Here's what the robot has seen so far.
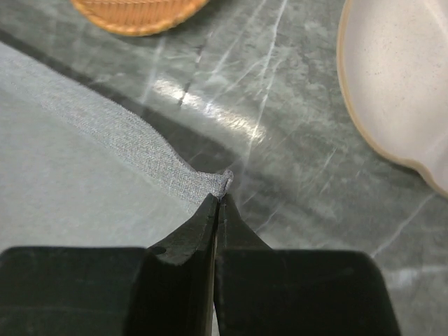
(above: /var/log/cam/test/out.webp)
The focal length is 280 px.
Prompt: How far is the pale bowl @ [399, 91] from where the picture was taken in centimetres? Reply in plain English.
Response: In this image, the depth of the pale bowl @ [399, 91] is roughly 18.6 centimetres.

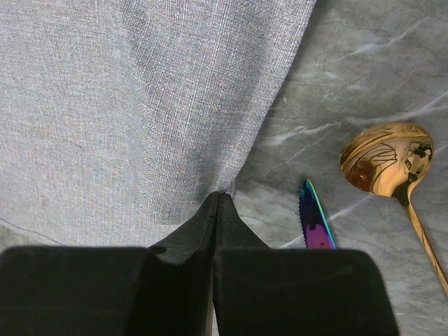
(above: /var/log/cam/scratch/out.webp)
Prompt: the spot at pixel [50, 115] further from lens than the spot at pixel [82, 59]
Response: yes

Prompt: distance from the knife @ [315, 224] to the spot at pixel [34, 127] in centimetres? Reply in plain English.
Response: Taking depth into account, the knife @ [315, 224] and the spot at pixel [34, 127] are 20.4 centimetres apart.

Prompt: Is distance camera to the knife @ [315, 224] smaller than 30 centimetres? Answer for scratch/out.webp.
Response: yes

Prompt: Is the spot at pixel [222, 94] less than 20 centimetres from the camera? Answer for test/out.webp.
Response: no

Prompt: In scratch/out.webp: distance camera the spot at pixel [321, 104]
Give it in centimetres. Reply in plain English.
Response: The distance from the camera to the spot at pixel [321, 104] comes out to 13.6 centimetres.

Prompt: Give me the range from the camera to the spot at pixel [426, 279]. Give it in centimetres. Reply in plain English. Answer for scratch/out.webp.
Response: The distance between the lens and the spot at pixel [426, 279] is 17.1 centimetres.

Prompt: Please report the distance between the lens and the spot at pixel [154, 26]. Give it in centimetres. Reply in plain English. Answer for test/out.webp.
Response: From the lens, the spot at pixel [154, 26] is about 22.8 centimetres away.

